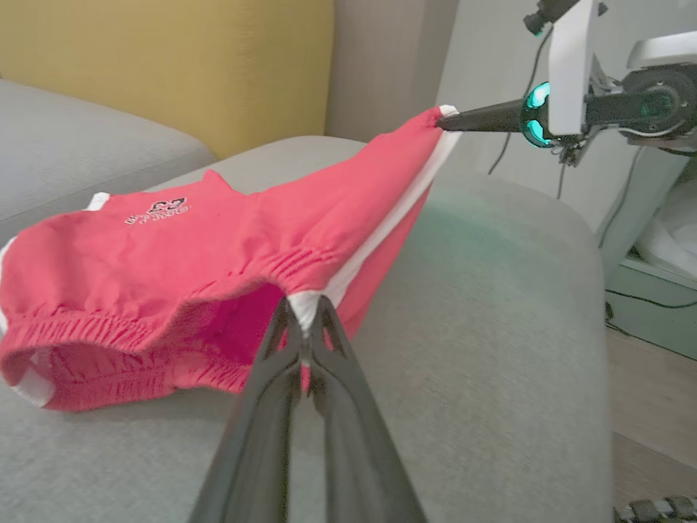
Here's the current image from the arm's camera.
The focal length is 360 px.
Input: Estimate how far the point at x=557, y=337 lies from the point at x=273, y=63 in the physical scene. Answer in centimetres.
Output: 61.8 centimetres
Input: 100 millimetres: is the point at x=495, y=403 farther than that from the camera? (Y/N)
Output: Y
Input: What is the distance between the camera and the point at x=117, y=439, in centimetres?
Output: The depth is 15.2 centimetres.
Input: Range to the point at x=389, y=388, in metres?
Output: That's 0.206 metres.
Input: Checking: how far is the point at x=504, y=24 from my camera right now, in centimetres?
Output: Depth: 87.7 centimetres.
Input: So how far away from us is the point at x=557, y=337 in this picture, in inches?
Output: It's about 10.9 inches away.
